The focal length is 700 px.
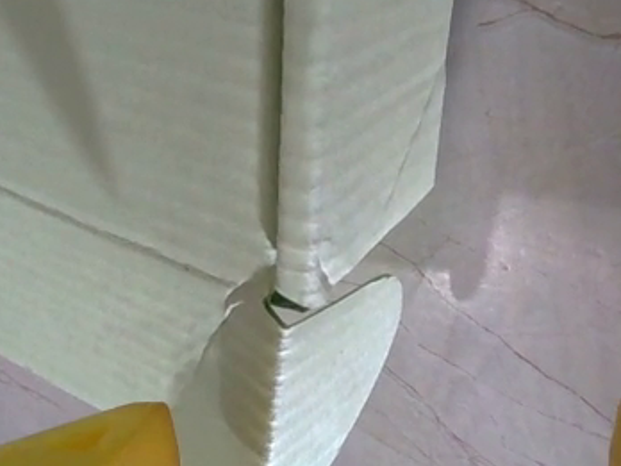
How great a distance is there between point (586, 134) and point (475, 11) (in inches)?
1.00

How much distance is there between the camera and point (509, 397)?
129mm

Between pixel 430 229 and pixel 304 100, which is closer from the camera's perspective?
pixel 304 100

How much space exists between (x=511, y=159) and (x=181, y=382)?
60mm

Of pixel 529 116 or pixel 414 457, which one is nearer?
pixel 529 116

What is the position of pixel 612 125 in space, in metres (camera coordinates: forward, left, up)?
(0.099, -0.045, 0.016)

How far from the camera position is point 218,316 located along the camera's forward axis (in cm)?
9.1

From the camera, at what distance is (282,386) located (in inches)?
3.50

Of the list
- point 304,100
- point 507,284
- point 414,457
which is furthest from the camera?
point 414,457

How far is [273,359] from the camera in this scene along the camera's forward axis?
0.087 metres

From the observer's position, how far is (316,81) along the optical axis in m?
0.071

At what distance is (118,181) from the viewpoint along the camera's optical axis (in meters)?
0.093

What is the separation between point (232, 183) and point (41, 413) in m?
0.166

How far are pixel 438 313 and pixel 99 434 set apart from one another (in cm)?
6.5

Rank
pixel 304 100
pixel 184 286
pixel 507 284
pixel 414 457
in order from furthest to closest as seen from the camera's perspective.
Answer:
pixel 414 457 → pixel 507 284 → pixel 184 286 → pixel 304 100

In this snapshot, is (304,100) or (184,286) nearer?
(304,100)

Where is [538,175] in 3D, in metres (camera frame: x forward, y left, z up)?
(0.109, -0.036, 0.009)

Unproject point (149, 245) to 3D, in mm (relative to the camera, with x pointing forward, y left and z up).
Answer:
(94, 21, -1)

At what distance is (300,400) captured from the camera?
94mm

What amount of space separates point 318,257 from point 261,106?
0.062 ft

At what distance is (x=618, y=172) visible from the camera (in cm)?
10.2

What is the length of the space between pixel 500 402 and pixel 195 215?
73mm

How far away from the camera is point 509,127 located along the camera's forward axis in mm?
108
